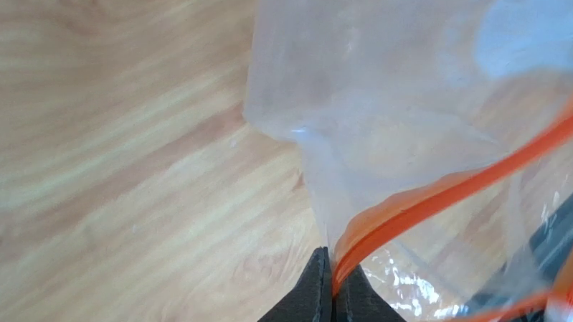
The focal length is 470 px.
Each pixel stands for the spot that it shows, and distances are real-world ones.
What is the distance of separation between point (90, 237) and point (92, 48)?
10.9 centimetres

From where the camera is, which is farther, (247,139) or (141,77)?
(247,139)

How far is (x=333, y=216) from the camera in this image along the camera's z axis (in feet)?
1.19

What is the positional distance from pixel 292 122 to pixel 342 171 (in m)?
0.06

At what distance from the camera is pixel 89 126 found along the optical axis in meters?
0.28

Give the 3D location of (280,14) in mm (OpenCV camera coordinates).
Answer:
(-3, -103, 340)

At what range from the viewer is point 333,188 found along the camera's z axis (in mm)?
362

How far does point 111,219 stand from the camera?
28.7 cm

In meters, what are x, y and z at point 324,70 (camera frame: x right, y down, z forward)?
(0.030, -0.068, 0.357)

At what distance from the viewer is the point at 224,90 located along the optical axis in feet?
1.05

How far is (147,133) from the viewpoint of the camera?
0.30m

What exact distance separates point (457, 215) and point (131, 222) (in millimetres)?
284

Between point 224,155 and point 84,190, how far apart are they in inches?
3.44

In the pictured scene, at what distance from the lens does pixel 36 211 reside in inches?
10.62

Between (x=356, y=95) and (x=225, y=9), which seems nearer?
(x=225, y=9)

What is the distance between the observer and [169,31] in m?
0.30

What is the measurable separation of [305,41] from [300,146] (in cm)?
7.7

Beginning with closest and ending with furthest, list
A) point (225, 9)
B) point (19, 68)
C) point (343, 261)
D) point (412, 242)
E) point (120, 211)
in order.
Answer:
point (343, 261) < point (19, 68) < point (120, 211) < point (225, 9) < point (412, 242)

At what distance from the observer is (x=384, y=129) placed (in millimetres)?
384

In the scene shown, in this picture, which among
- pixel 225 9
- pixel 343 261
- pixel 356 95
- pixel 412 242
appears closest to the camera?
pixel 343 261

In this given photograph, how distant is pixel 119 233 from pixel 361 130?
0.19 meters

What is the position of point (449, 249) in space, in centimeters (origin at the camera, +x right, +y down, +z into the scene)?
(15.2, 8.2, 41.7)

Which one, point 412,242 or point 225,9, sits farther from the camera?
point 412,242
